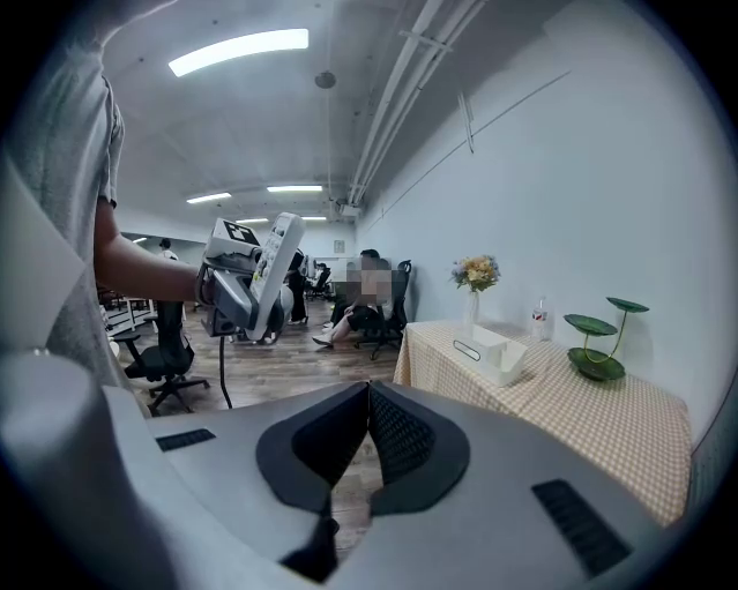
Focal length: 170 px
Please report the distance between the lens and pixel 395,151. In centimeters, please. No need to be exact. Return JSON. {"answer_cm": 252}
Find which of pixel 492,236 and pixel 392,431 lies farther from the camera. Return JSON. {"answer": "pixel 492,236"}
the depth at pixel 263,321, in centimeters? No need to be exact. Return JSON. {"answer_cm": 16}
Guess how far pixel 435,283 is from the lens. In centimeters, please. No need to be exact. Return JSON. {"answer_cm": 174}
need distance pixel 435,283 to pixel 392,431
In centimeters, please. No need to be exact. Return JSON. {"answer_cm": 180}
need distance pixel 492,236 to pixel 349,226
In centimeters, please. No need to be exact. Return JSON. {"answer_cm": 504}
So which is further, pixel 509,221 or pixel 349,226? Return JSON. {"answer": "pixel 349,226"}
Based on this photo, what's the distance between pixel 509,221 and pixel 395,151, in centimeters? No need to be exact. Return JSON. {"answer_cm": 266}
